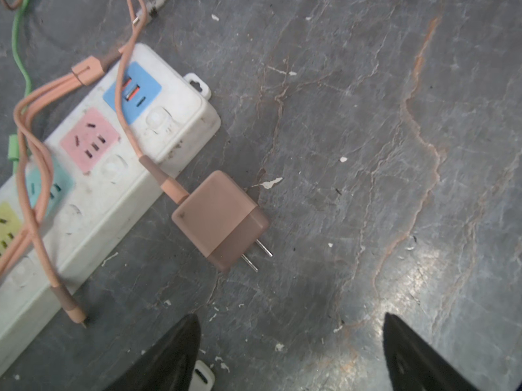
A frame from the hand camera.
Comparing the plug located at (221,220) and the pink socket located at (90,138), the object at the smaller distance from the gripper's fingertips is the plug.
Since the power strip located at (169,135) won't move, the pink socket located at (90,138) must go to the right in the image to meet it.
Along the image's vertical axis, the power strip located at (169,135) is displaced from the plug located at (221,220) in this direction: up.
